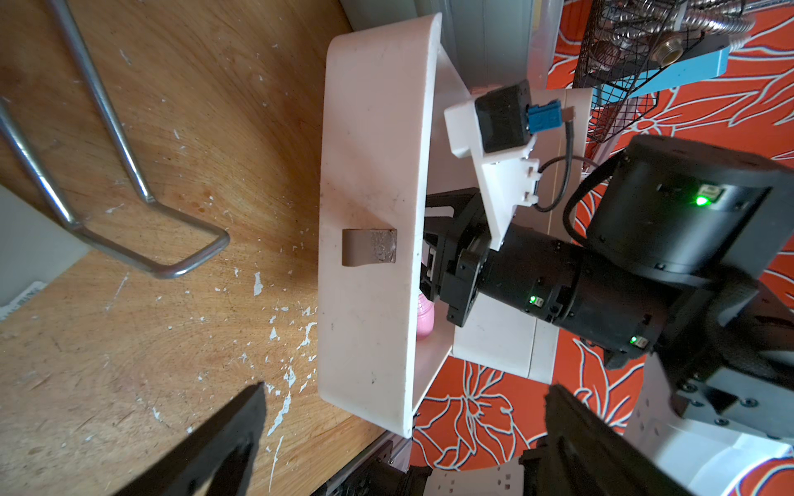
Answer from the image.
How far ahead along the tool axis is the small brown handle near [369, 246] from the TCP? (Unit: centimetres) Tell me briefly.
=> I'd say 7.9 centimeters.
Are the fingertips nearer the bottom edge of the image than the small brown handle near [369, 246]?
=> Yes.
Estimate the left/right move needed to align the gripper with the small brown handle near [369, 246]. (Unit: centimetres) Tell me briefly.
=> My estimate is 1.8 centimeters to the left.
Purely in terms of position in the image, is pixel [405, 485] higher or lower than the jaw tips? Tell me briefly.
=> Pixel [405, 485] is lower in the image.
